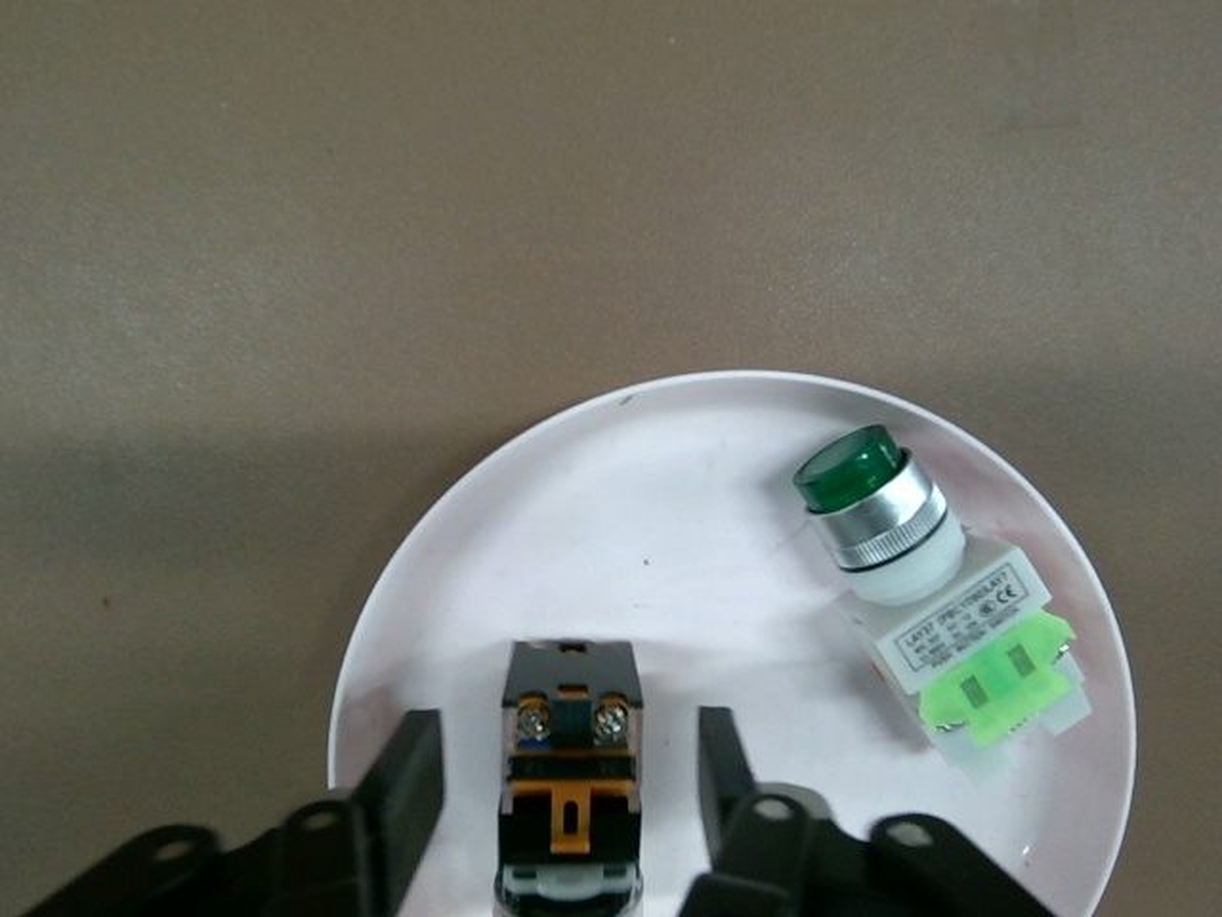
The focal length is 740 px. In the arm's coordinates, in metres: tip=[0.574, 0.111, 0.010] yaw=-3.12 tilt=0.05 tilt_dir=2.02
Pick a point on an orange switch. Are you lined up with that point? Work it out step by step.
Orange switch: pixel (571, 789)
Spot straight below the gripper: (570, 746)
Error right in the image ~ 0.001 m
Error up in the image ~ -0.001 m
Image right, in the arm's axes = (cos(yaw), sin(yaw)) = (cos(-3.12), sin(-3.12)) = (-1.000, -0.022)
Image up, in the arm's axes = (-sin(yaw), cos(yaw)) = (0.022, -1.000)
Move = error right * image right + error up * image up = 0.001 * (-1.000, -0.022) + (-0.001) * (0.022, -1.000) = (-0.001, 0.001) m
Goal = tip + move = (0.574, 0.111) + (-0.001, 0.001) = (0.573, 0.112) m
Distance to move = sqrt((-0.001)**2 + 0.001**2) = 0.001 m
Lined up (within 0.02 m)? 0.001 < 0.02, so yes
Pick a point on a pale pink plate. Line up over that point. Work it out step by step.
Pale pink plate: pixel (631, 509)
Spot straight below the gripper: (570, 746)
Error right in the image ~ 0.015 m
Error up in the image ~ 0.051 m
Image right, in the arm's axes = (cos(yaw), sin(yaw)) = (cos(-3.12), sin(-3.12)) = (-1.000, -0.022)
Image up, in the arm's axes = (-sin(yaw), cos(yaw)) = (0.022, -1.000)
Move = error right * image right + error up * image up = 0.015 * (-1.000, -0.022) + 0.051 * (0.022, -1.000) = (-0.014, -0.051) m
Goal = tip + move = (0.574, 0.111) + (-0.014, -0.051) = (0.560, 0.060) m
Distance to move = sqrt((-0.014)**2 + (-0.051)**2) = 0.053 m
Lined up to begin with (within 0.02 m)? 0.053 >= 0.02, so no
